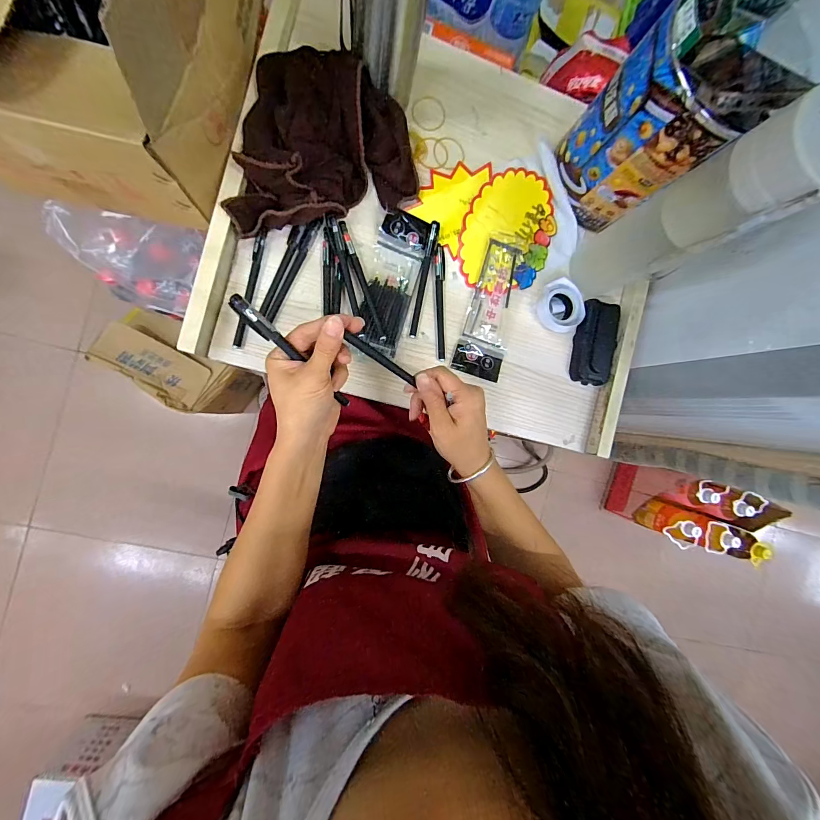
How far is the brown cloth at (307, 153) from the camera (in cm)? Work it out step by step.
Edges: (222, 201), (415, 201)
Physical span parallel to the image plane ≈ 21.2 cm
Apparent span = 415 - 222 = 193 px
Focal length ≈ 360 px
Distance = focal length * physical span / apparent span = 360 * 21.2 / 193 = 39.5 cm
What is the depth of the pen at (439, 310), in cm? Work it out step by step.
Edges: (439, 244), (439, 361)
Physical span parallel to the image plane ≈ 14.7 cm
Apparent span = 361 - 244 = 117 px
Distance = focal length * physical span / apparent span = 360 * 14.7 / 117 = 45.2 cm
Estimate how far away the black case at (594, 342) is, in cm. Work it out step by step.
Edges: (603, 301), (585, 386)
Physical span parallel to the image plane ≈ 11.4 cm
Apparent span = sqrt((603 - 585)^2 + (386 - 301)^2) = 87 px
Distance = focal length * physical span / apparent span = 360 * 11.4 / 87 = 47.2 cm
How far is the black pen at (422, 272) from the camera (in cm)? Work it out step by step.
Edges: (436, 221), (410, 337)
Physical span parallel to the image plane ≈ 14.6 cm
Apparent span = sqrt((436 - 410)^2 + (337 - 221)^2) = 119 px
Distance = focal length * physical span / apparent span = 360 * 14.6 / 119 = 44.2 cm
